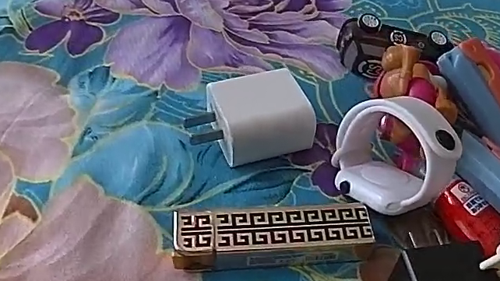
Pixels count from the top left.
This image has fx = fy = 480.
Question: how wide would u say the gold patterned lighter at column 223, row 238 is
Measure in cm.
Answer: 2.4

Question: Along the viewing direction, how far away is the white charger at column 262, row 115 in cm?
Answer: 21.5

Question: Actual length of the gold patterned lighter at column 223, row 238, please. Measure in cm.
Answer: 7.9

